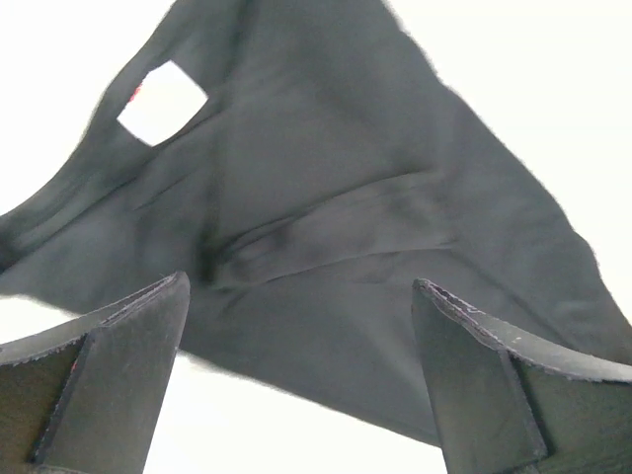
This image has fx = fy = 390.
Q: Which one is more distant from the lens: the spot at pixel (312, 223) or the spot at pixel (119, 273)?
A: The spot at pixel (312, 223)
Q: In three-dimensional space, how far apart are the spot at pixel (230, 350) and the spot at pixel (312, 223) (inches)? A rough figure will do.
A: 4 inches
Q: Please tell me the depth of the spot at pixel (103, 330) as seen from the camera. Report lengths in inches. A rough figure will do.
A: 4 inches
Q: At what distance from the camera does the spot at pixel (166, 215) appear (inches)? A rough figure will do.
A: 8 inches
